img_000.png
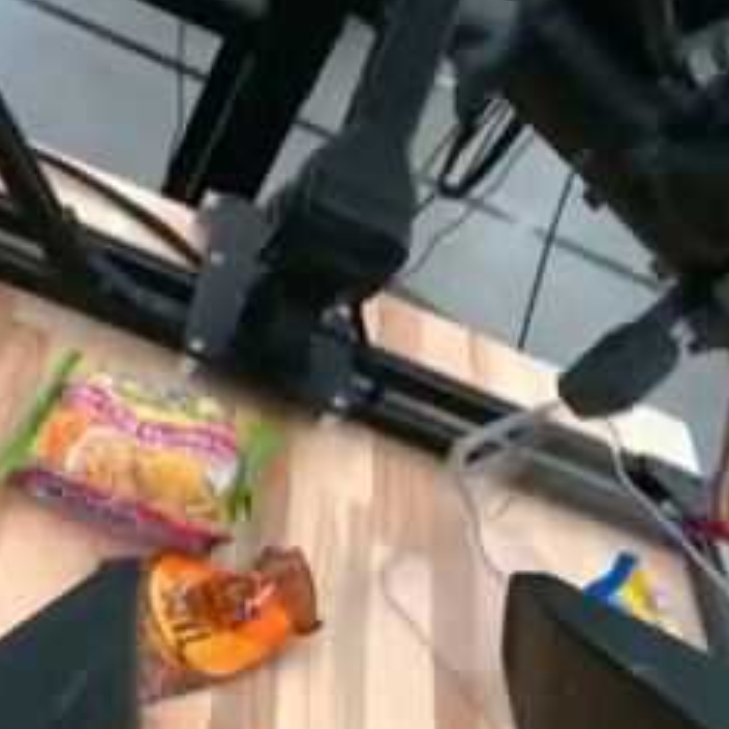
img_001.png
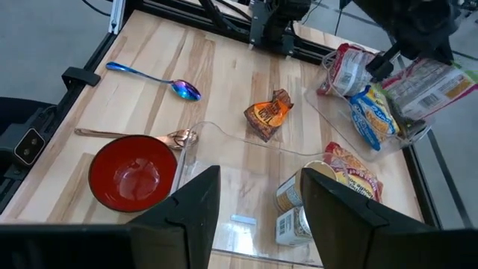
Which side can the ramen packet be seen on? right
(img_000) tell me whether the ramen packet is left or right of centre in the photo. left
